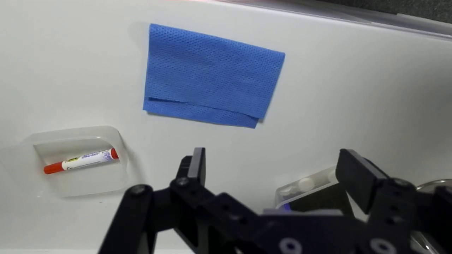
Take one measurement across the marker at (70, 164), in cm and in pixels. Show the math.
True span ~ 12.5 cm
Edges: (43, 171), (116, 153)
Span in the image = sqrt((116 - 43)**2 + (171 - 153)**2) = 75 px
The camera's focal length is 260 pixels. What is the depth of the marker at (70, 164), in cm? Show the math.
Depth = focal length * true span / span in the image = 260 * 12.5 / 75 = 43.3 cm
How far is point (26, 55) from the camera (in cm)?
34.4
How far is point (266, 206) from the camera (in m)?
0.56
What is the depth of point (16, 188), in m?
0.47
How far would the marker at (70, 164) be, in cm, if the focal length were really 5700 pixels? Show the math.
Depth = focal length * true span / span in the image = 5700 * 12.5 / 75 = 950.0 cm
